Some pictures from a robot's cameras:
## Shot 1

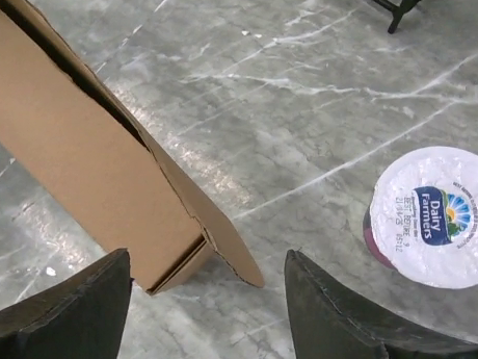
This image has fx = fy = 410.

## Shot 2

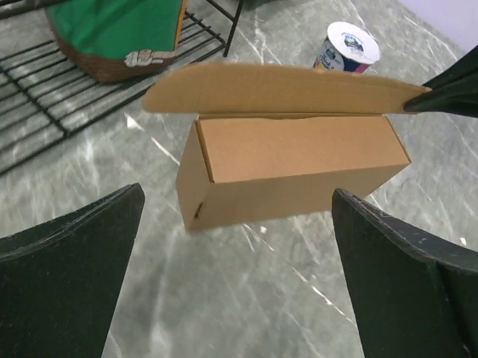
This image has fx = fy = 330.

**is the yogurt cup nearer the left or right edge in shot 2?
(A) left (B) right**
B

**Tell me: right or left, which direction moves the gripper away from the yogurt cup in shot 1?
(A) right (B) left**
B

